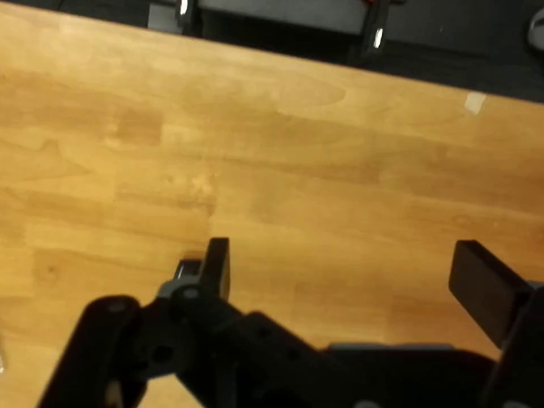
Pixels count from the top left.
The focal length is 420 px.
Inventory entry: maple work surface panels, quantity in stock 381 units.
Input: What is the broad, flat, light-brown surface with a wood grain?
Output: A wooden tabletop
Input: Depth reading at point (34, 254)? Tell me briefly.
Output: Point (34, 254) sits 56 centimetres from the camera.
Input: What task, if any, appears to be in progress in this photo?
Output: No clear task is visible
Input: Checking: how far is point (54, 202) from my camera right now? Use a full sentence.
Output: The estimated depth of point (54, 202) from the camera is 55 centimetres.
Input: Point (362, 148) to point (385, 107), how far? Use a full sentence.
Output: The direct distance between point (362, 148) and point (385, 107) works out to 6 centimetres.
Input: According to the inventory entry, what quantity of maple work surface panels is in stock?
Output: 381 units
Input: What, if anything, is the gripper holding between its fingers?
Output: The gripper does not appear to be holding anything.
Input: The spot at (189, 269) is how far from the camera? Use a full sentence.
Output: From where the picture was taken, the spot at (189, 269) is about 55 centimetres away.
